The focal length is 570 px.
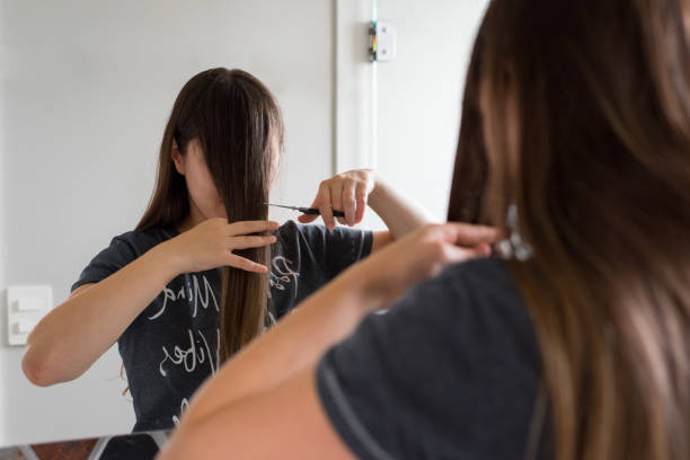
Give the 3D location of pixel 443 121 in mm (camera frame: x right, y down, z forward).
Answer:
(205, -226, 1183)

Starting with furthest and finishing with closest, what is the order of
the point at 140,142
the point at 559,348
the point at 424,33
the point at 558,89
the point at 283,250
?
the point at 424,33 → the point at 140,142 → the point at 283,250 → the point at 558,89 → the point at 559,348

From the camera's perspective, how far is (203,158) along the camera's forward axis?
0.73 m

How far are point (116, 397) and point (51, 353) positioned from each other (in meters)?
0.31

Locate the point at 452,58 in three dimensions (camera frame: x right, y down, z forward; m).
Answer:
(0.22, -0.36, 1.18)

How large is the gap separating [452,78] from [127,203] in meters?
0.69

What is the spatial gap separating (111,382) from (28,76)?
50 centimetres

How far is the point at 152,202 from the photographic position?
0.78 m

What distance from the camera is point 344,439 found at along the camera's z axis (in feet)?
0.81

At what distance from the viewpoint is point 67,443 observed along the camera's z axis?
0.62m

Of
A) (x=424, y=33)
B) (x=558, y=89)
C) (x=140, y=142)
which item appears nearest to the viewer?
(x=558, y=89)

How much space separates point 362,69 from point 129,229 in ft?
1.73

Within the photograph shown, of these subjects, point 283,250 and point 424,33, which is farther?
point 424,33

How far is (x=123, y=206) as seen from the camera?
946mm

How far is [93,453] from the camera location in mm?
600

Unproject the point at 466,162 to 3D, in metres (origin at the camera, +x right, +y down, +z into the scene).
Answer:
(0.09, -0.05, 0.44)

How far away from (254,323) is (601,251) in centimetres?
52

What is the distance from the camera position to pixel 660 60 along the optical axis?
0.91 feet

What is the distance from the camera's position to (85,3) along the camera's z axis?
922 millimetres

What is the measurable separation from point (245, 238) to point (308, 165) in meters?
0.45

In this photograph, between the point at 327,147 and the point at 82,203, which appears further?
the point at 327,147

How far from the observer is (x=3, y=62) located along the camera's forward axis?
0.88 meters

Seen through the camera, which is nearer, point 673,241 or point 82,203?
point 673,241
